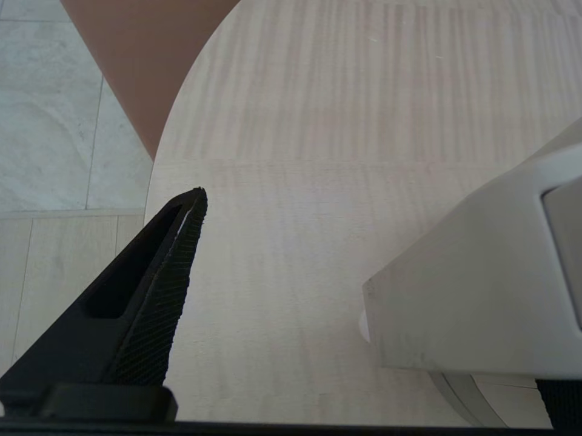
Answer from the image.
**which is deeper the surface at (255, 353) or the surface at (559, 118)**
the surface at (559, 118)

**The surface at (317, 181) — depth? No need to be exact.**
24 centimeters

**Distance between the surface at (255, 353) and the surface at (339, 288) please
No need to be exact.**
6 centimeters

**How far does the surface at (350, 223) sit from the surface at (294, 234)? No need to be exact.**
3 centimeters

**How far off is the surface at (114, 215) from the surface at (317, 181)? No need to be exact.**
91 centimeters

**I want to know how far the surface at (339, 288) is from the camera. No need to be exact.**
22 centimeters

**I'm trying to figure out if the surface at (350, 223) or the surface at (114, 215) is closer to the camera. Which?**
the surface at (350, 223)

